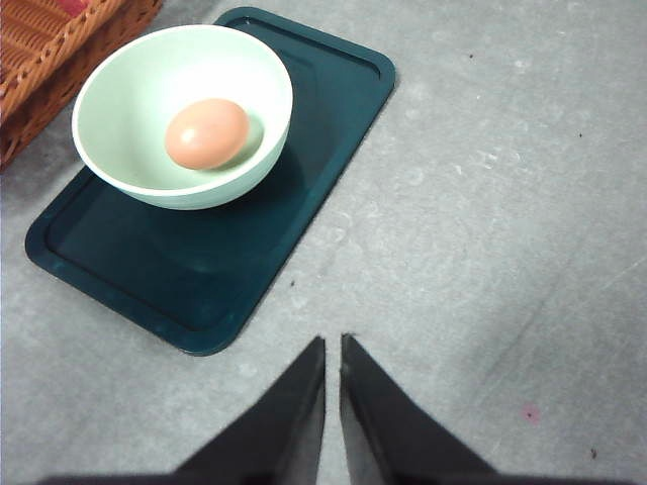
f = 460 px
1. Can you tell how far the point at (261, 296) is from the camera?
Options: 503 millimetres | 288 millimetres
288 millimetres
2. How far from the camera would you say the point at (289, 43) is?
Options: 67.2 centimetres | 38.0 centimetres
38.0 centimetres
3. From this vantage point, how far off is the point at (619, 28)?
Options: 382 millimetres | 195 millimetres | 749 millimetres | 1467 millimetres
382 millimetres
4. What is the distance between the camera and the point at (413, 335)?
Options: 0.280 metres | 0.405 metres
0.280 metres
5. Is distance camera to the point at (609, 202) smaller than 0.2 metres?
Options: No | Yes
No
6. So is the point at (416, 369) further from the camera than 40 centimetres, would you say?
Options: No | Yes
No
